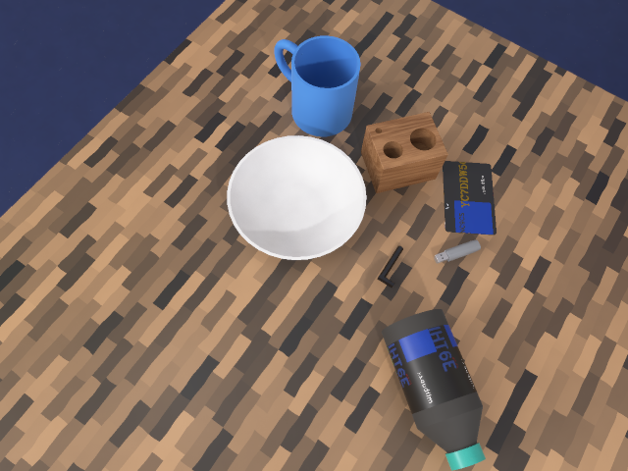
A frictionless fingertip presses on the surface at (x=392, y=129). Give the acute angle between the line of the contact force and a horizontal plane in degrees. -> Around 90 degrees
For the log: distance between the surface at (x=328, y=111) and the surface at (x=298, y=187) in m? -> Around 0.09 m
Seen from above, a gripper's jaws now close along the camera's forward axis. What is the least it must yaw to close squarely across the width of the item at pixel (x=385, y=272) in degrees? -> Around 57 degrees
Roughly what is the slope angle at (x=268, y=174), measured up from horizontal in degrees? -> Around 35 degrees
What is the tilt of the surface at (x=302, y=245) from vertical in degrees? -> Around 58 degrees
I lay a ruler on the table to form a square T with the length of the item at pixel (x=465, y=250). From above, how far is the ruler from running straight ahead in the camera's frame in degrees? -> Around 21 degrees
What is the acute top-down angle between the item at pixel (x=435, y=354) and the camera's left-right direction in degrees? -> Around 72 degrees
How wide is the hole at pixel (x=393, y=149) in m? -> Around 0.02 m
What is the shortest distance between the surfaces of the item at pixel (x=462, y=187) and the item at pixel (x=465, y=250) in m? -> Around 0.01 m
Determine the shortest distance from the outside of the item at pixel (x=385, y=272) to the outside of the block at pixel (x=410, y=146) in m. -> Around 0.06 m
